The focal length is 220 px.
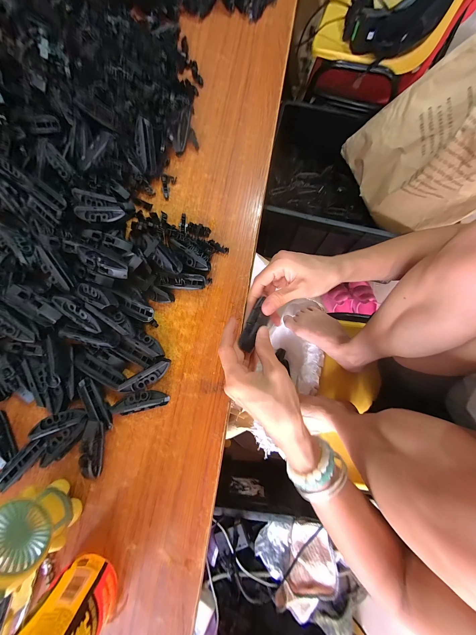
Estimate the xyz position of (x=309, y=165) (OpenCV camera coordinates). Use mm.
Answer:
(269, -569, 844)

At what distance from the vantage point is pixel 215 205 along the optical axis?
353mm

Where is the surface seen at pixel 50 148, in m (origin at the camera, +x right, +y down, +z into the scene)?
(-0.277, -0.250, 0.332)

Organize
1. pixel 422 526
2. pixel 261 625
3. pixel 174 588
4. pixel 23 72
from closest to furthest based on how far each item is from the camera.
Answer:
pixel 422 526
pixel 174 588
pixel 23 72
pixel 261 625

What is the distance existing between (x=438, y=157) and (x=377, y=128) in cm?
24.7

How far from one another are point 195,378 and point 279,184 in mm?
747

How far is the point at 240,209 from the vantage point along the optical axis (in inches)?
13.91

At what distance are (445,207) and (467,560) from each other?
0.777 metres

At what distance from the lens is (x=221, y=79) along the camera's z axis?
39.9 cm

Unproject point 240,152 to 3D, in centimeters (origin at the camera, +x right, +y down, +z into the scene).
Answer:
(0.4, -27.3, 37.2)

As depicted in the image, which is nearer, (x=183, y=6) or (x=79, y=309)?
(x=79, y=309)

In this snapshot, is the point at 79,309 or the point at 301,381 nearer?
the point at 79,309

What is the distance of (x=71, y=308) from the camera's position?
0.282 meters

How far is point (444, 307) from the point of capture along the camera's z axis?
0.205 meters

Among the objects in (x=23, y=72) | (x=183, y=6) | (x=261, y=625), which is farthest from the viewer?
(x=261, y=625)

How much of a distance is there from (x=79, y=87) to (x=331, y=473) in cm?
60.8

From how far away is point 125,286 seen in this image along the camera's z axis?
0.309 metres

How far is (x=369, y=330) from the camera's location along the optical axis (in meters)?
0.348

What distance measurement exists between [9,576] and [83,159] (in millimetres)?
481

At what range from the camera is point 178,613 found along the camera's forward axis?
0.842 feet

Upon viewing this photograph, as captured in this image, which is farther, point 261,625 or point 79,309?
point 261,625

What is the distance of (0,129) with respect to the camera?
0.342 metres

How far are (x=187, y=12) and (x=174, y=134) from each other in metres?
0.312
